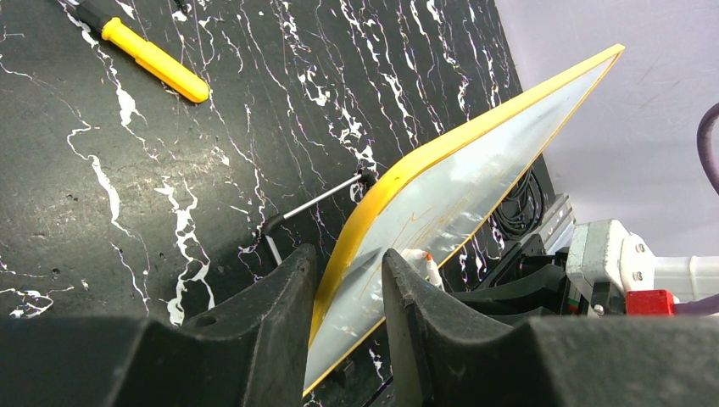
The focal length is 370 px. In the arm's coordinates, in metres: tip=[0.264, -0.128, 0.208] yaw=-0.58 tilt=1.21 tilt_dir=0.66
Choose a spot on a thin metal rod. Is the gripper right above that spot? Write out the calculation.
Thin metal rod: at (355, 178)
Spot straight below the gripper: (191, 266)
Offset right in the picture ~ 0.171 m
Offset up in the picture ~ 0.105 m
Picture right, in the arm's axes = (cos(yaw), sin(yaw)) = (cos(-0.58), sin(-0.58)) = (0.836, -0.548)
Picture up, in the arm's axes = (-sin(yaw), cos(yaw)) = (0.548, 0.836)
Move = offset right * picture right + offset up * picture up = 0.171 * (0.836, -0.548) + 0.105 * (0.548, 0.836) = (0.200, -0.006) m
Target = tip + move = (0.264, -0.128) + (0.200, -0.006) = (0.464, -0.134) m
Distance to move = sqrt(0.200**2 + (-0.006)**2) = 0.200 m
Lined up (within 0.02 m)? 0.200 >= 0.02, so no
